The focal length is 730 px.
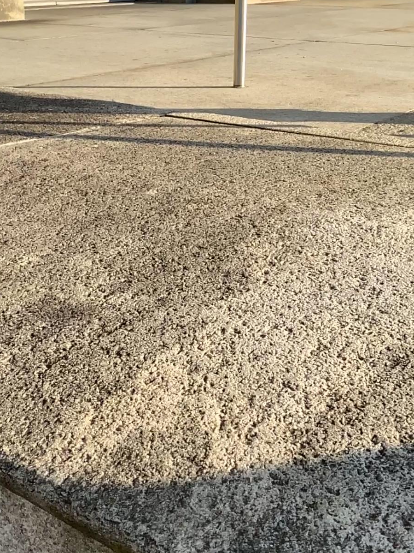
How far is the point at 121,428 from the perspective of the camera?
0.67 metres

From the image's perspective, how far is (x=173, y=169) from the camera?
148 cm

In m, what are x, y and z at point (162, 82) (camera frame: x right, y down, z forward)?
(-0.17, -0.73, 2.83)

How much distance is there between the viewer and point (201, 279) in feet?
3.16

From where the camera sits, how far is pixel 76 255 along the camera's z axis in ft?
3.44

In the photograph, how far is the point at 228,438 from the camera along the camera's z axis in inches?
25.5

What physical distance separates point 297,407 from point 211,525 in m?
0.17

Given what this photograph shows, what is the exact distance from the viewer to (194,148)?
166 cm

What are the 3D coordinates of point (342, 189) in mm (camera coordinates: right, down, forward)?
(244, -155, 1337)

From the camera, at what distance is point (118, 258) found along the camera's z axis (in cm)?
103

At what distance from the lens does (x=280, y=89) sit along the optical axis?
2.67 metres

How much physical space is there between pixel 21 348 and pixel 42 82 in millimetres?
2195

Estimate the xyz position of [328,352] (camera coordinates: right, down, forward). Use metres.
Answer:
(0.13, 0.08, 0.78)

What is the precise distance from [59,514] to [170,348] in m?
0.24

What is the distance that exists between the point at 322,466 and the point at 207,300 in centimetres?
34

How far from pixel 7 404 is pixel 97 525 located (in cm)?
19

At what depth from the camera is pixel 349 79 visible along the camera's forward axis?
2963mm
